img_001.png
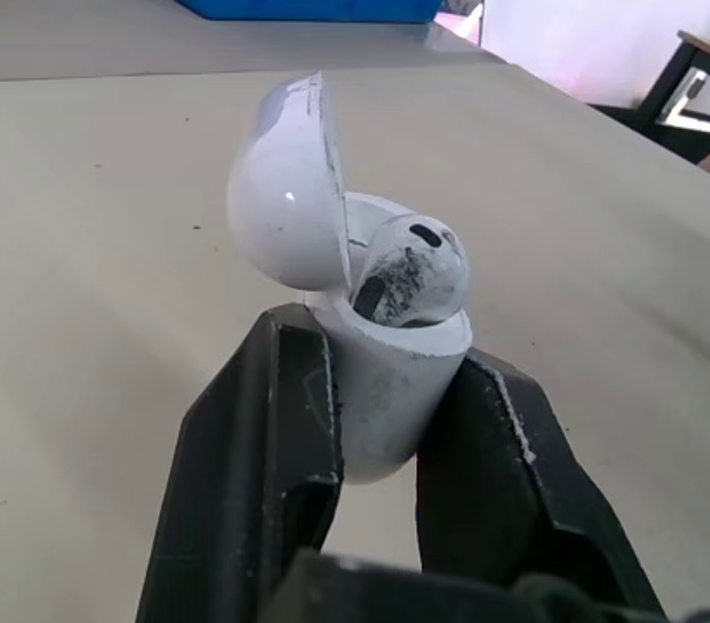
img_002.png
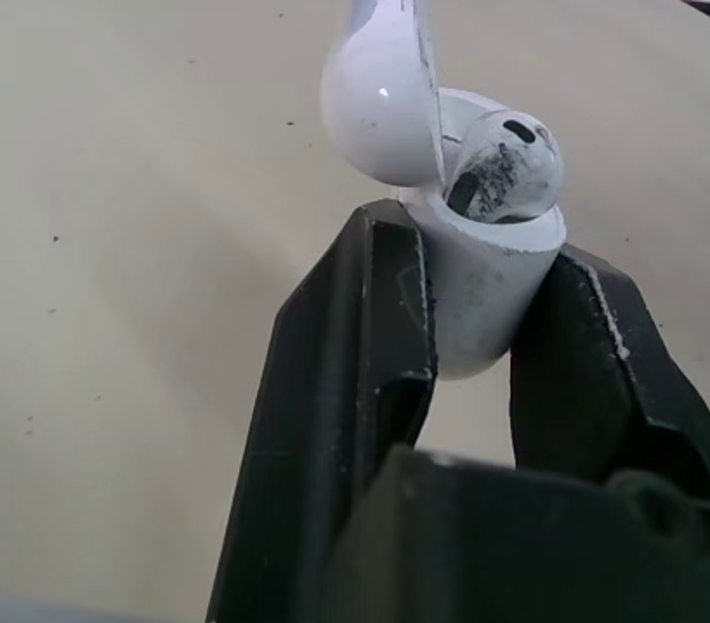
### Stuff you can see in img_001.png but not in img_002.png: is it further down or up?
Up

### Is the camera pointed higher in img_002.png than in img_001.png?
No

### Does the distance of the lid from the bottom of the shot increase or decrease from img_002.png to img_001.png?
Decrease

